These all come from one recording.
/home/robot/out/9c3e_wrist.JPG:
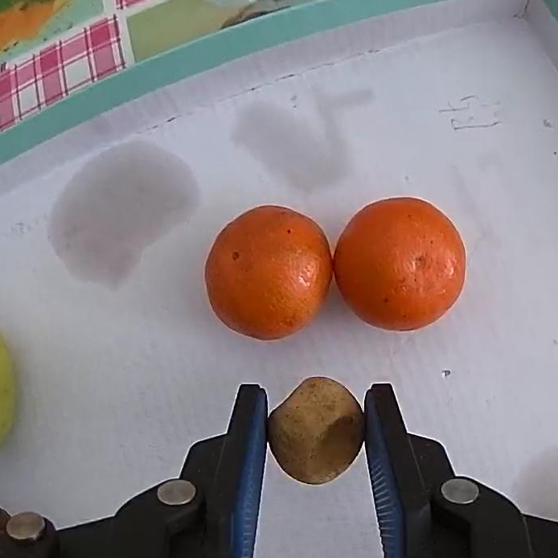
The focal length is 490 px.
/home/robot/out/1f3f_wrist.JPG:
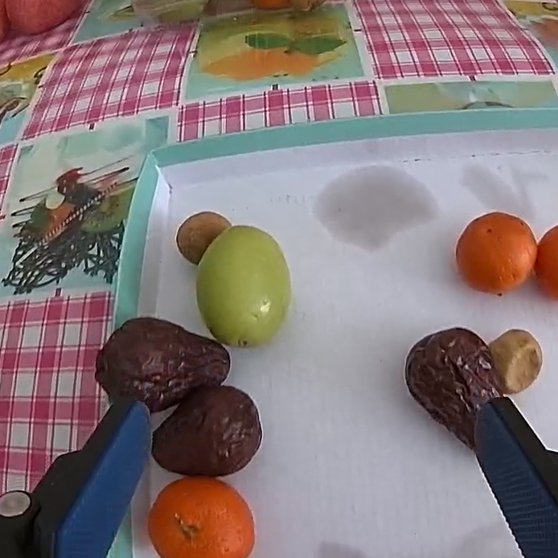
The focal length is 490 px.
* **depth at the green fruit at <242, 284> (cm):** 18.7
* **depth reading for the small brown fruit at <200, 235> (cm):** 21.5
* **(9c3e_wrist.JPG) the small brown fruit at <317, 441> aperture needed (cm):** 2.5
